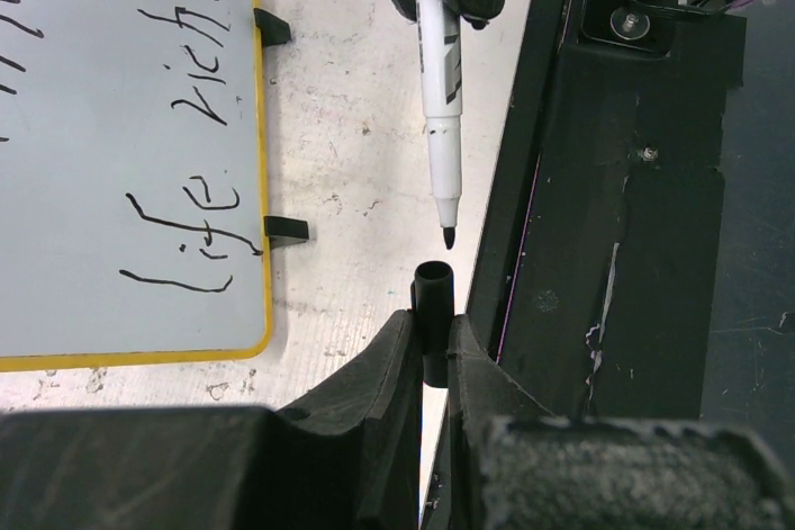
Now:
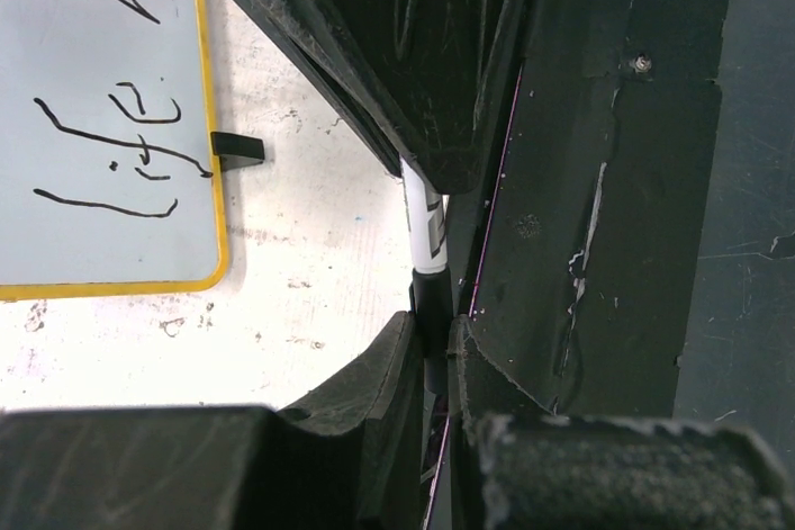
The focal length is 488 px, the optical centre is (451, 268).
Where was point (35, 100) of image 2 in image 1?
[126, 195]
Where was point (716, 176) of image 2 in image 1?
[723, 254]
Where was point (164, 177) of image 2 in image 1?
[223, 256]
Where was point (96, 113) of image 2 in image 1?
[172, 203]
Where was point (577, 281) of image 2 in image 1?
[594, 353]
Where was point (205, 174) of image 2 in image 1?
[256, 253]
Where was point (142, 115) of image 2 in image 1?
[208, 203]
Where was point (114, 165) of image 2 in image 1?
[183, 247]
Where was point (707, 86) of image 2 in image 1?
[711, 172]
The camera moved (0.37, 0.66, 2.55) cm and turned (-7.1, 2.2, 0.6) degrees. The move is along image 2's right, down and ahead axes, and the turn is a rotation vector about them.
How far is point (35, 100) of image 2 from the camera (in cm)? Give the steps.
In image 1: (126, 195)
Lens distortion: small
Corrected for the turn = (126, 195) rotated by (7.1, -2.2, -0.6) degrees = (88, 132)
Shift in x = 88 - 35 = 53 px
Pixels from centre = 88 - 451 = -363 px
Depth = (focal length * move right - pixels from centre * move ahead) / shift = (488 * 0.37 - (-363) * 2.55) / 53 = (180.56 - (-925.65)) / 53 = 1106.21 / 53 = 20.9 cm
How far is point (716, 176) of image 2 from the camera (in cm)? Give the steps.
In image 1: (723, 254)
Lens distortion: small
Corrected for the turn = (723, 254) rotated by (7.1, -2.2, -0.6) degrees = (701, 191)
Shift in x = 701 - 716 = -15 px
Pixels from centre = 701 - 451 = 250 px
Depth = (focal length * move right - pixels from centre * move ahead) / shift = (488 * 0.37 - 250 * 2.55) / (-15) = (180.56 - 637.5) / (-15) = -456.94 / (-15) = 30.5 cm
